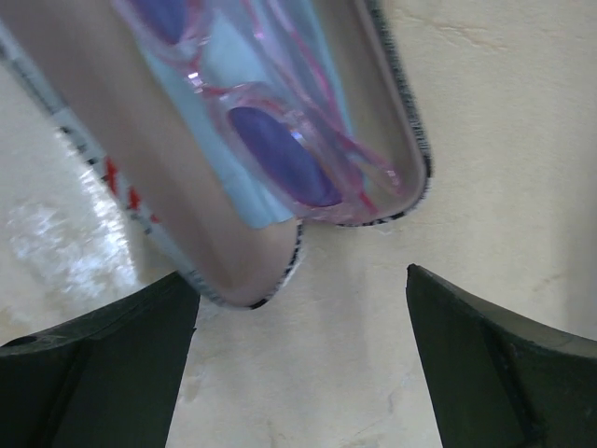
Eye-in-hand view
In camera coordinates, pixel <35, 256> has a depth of 0.149 m.
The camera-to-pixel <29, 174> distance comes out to 0.139 m.
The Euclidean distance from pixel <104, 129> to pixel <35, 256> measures 0.076 m.
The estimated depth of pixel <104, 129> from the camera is 0.110 m.
